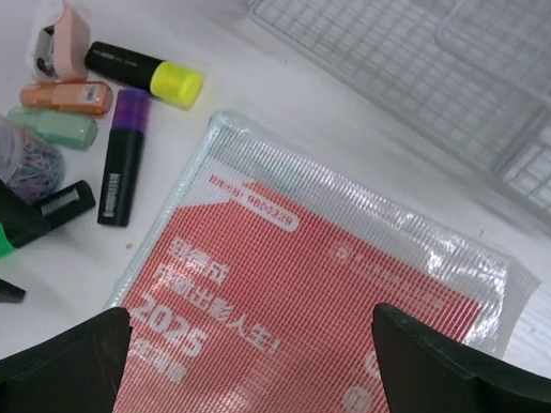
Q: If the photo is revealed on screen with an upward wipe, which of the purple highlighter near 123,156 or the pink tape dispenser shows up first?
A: The purple highlighter.
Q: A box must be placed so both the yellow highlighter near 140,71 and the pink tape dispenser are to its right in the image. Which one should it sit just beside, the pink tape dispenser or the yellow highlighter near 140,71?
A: The pink tape dispenser.
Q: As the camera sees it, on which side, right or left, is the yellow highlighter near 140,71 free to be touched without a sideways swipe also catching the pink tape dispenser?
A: Right.
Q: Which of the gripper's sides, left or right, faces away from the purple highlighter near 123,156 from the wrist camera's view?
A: Right.
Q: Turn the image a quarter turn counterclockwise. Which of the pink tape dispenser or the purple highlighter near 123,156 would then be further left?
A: The pink tape dispenser.
